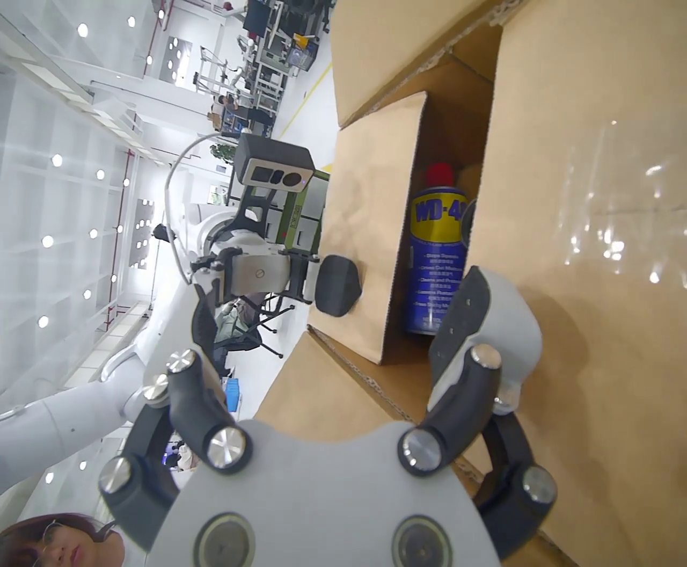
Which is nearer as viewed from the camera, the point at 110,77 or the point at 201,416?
the point at 201,416

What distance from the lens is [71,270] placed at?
4.857 m

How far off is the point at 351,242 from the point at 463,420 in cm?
19.0

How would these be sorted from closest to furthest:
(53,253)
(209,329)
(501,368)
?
(501,368)
(209,329)
(53,253)

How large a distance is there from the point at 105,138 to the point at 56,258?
2882 mm

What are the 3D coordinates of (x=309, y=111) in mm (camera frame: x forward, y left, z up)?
(3120, 313, 1947)

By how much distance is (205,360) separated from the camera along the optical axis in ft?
0.271

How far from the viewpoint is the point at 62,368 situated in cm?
450.2

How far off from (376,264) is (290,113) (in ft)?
15.122

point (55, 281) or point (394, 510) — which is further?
point (55, 281)

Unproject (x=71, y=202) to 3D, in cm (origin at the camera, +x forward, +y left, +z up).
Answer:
(469.2, 518.7, 129.0)

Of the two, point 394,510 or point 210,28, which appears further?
point 210,28

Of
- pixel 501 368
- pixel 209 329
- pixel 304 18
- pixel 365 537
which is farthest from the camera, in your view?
pixel 304 18

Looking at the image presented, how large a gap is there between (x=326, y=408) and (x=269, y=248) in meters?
0.150

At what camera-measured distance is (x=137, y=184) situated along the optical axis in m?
5.872

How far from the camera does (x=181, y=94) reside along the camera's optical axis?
190.91 inches

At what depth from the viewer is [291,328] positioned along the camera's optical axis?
2.560m

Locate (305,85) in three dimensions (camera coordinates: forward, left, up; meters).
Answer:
(3.473, 0.409, 2.542)

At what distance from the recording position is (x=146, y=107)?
15.907 feet

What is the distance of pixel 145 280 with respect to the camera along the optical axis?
6.098 meters

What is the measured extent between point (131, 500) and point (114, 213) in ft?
25.910

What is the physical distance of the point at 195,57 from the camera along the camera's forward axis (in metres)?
5.069

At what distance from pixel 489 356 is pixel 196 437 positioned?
0.264 ft
